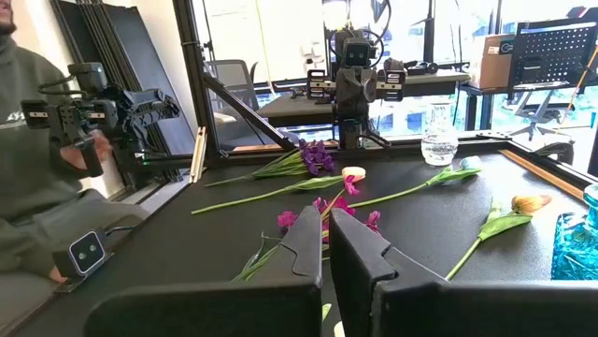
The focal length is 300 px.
Q: Say the long leaf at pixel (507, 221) is blown leftward. Does it drift toward the middle or the edge of the image?
A: The middle.
Q: If a printed copy of the photo were rotated by 180 degrees once, where would the blue vase be, left or right?
A: Left.
Q: Suppose the picture is shown in a mirror. Does the blue vase then appear on the right?
A: No.
Q: Which way should the camera pan to push the long leaf out of the frame as quickly as possible: left or right?
A: Left.
Q: If a point cloud filter discards everything beyond a cutoff distance, which of the blue vase or the long leaf could survive while the other is cut?
A: The blue vase.
